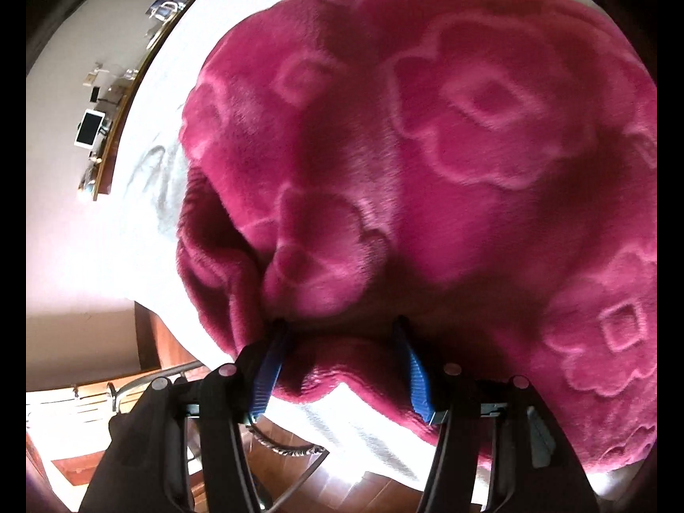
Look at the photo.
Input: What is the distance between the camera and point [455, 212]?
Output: 3.4 inches.
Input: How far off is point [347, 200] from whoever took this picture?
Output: 3.8 inches.
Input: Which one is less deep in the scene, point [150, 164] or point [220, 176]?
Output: Point [220, 176].
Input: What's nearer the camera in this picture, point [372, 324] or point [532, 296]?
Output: Point [532, 296].
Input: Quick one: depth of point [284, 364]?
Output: 4.3 inches.
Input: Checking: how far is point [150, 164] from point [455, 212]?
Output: 17.0 inches.
